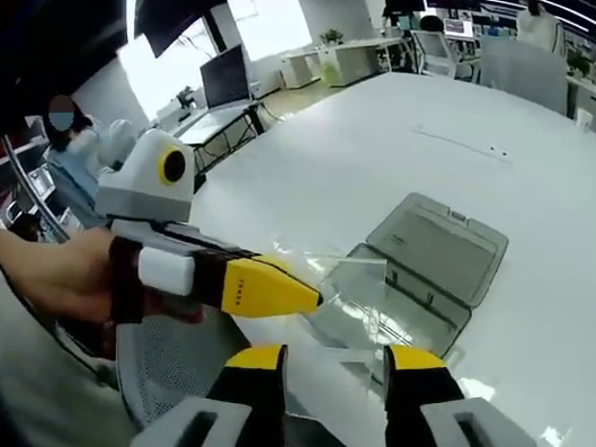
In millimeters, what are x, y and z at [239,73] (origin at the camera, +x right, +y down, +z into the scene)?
(-230, -547, 727)

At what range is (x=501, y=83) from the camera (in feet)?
2.096

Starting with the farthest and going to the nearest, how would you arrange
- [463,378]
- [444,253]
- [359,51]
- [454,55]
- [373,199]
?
[359,51] → [454,55] → [373,199] → [444,253] → [463,378]

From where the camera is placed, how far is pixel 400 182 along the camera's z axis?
40.7 centimetres

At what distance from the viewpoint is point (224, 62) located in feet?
2.412

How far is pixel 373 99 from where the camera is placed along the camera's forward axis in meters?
0.757

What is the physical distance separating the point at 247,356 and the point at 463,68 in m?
2.601

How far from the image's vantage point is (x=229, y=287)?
109mm

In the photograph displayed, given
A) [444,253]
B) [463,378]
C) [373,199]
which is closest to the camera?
[463,378]

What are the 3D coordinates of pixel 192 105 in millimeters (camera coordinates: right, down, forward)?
(-1271, -1384, 2339)

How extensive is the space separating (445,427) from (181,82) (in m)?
4.319

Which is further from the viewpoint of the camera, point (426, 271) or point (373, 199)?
point (373, 199)

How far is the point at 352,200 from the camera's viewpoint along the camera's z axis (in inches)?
16.43

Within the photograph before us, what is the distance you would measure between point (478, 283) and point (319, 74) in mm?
4867

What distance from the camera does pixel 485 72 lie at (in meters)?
0.663

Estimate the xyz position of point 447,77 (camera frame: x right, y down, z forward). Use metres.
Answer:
(1.338, -1.432, 1.593)

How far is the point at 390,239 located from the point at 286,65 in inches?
188.06

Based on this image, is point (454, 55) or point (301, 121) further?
point (454, 55)

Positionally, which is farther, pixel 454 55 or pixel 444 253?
pixel 454 55

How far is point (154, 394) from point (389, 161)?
1.798ft

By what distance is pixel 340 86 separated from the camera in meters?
3.604

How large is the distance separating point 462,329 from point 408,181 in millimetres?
296

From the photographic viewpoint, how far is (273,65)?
4.003 meters
